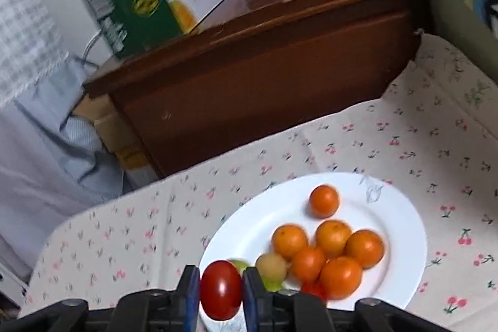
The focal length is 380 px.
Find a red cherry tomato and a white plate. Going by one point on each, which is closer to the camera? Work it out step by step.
Red cherry tomato: pixel (222, 290), depth ≈ 13.7 cm
White plate: pixel (371, 203), depth ≈ 32.7 cm
Depths: 13.7 < 32.7
Answer: red cherry tomato
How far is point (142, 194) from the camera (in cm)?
52.7
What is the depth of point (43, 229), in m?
0.756
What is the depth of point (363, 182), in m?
0.347
